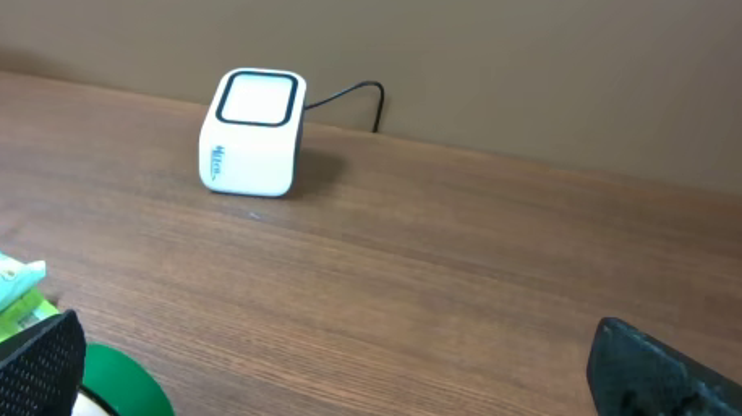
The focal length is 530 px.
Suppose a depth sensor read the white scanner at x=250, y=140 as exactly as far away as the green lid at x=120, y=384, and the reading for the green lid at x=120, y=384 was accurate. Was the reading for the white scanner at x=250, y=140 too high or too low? too low
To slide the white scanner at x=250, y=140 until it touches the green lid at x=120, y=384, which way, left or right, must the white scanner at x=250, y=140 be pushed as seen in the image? left
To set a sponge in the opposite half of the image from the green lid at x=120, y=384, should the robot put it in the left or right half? right
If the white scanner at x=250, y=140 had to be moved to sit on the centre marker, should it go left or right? right
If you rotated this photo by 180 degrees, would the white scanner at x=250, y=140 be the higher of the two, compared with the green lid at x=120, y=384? no
